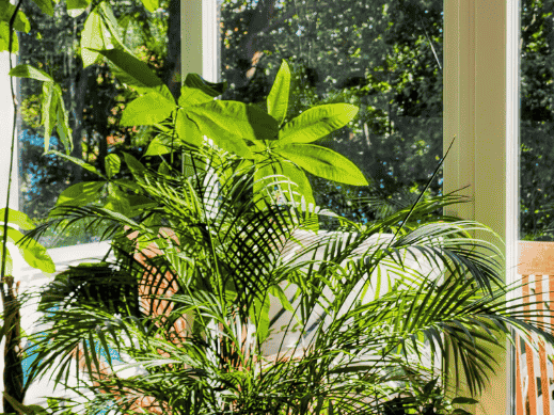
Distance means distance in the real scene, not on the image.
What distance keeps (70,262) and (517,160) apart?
1510mm

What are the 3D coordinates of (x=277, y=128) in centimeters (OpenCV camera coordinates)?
(0, -17, 232)

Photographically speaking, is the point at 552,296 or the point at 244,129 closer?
the point at 244,129

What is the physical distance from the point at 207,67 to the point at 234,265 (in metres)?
0.98

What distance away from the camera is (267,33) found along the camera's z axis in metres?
3.21

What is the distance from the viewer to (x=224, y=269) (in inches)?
98.5

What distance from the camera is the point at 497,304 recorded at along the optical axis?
2477mm

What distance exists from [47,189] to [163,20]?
0.71 m

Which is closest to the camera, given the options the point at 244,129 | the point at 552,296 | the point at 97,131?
the point at 244,129

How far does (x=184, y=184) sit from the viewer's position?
8.52 ft

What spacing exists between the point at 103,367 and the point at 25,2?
121 centimetres

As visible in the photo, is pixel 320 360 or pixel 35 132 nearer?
pixel 320 360

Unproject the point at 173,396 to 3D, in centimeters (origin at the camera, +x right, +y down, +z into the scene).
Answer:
(-23, 42, 237)

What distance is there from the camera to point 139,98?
248 centimetres

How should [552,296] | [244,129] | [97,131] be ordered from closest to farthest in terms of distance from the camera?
[244,129] → [552,296] → [97,131]

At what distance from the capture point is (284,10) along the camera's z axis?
10.4 feet

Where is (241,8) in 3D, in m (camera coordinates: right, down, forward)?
(-0.10, -0.60, 3.25)

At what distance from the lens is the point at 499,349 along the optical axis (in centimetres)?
288

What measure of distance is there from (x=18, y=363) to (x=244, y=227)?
952mm

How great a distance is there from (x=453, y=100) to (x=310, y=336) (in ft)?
2.56

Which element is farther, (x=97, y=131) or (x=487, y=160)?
(x=97, y=131)

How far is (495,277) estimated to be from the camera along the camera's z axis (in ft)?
8.48

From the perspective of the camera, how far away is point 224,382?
7.83ft
